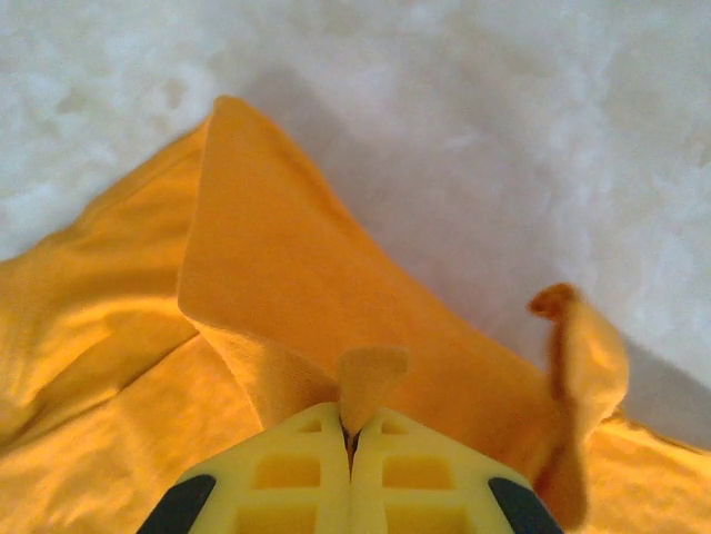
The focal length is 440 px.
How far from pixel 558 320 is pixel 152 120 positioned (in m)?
0.216

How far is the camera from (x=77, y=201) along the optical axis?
0.205 metres

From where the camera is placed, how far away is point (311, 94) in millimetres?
202

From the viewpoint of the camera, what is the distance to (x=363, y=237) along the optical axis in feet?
0.674

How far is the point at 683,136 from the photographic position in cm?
20.7

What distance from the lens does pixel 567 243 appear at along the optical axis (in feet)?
0.694

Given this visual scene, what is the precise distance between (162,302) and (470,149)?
159mm

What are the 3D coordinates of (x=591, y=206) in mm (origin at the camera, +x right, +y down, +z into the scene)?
(118, -31, 210)

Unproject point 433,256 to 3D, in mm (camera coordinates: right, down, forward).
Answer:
(41, -7, 211)

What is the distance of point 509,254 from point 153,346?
0.177 m

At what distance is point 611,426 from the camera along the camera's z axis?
0.215 m

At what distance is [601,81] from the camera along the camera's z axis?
20.3 centimetres

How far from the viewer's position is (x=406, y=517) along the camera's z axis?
0.195 feet

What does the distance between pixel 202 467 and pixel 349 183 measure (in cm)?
15.9
